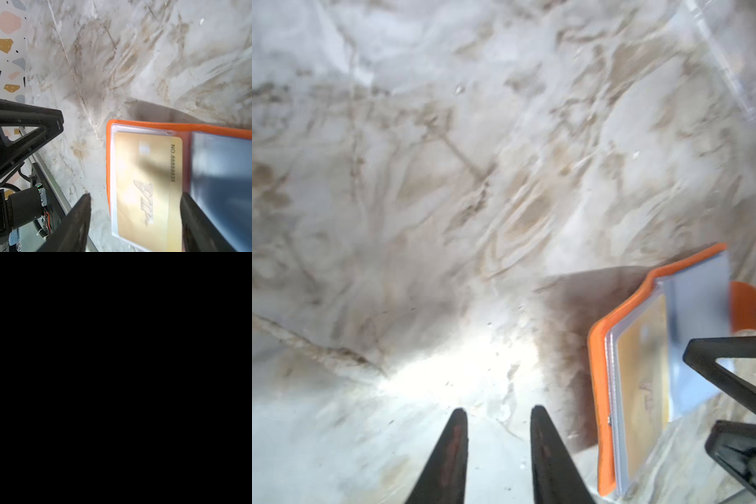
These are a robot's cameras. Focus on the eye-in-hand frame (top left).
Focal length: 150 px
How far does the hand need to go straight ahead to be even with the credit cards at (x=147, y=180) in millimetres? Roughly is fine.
Approx. 19 mm
